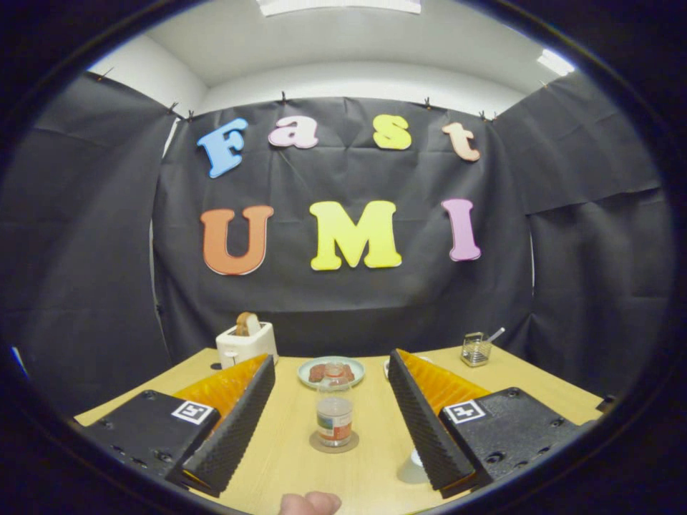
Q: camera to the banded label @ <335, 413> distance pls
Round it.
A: About 29 centimeters.
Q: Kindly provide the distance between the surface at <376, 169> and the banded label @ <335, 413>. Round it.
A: About 101 centimeters.
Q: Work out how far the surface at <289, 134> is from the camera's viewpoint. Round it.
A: About 98 centimeters.
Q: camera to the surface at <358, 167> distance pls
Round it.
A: About 97 centimeters.
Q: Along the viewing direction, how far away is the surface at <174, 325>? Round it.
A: About 80 centimeters.
